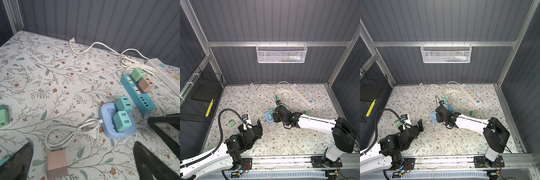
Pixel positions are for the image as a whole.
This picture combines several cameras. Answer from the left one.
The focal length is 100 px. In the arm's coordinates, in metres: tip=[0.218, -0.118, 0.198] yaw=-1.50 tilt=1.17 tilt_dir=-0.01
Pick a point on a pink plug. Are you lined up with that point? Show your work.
Pink plug: pixel (57, 162)
Going straight down, the gripper lands at: (67, 168)
Error right in the picture ≈ -0.025 m
Error up in the picture ≈ 0.008 m
Picture right, in the arm's axes = (cos(yaw), sin(yaw)) = (cos(-1.50), sin(-1.50)) = (0.071, -0.997)
Picture up, in the arm's axes = (-sin(yaw), cos(yaw)) = (0.997, 0.071)
Move = error right · picture right + error up · picture up = -0.025 · (0.071, -0.997) + 0.008 · (0.997, 0.071) = (0.006, 0.025) m
New position = tip + move = (0.218, -0.118) + (0.006, 0.025) = (0.224, -0.093) m
Distance to move = √(0.006² + 0.025²) = 0.026 m
Lined up (within 0.02 m)? 0.026 ≥ 0.02, so no
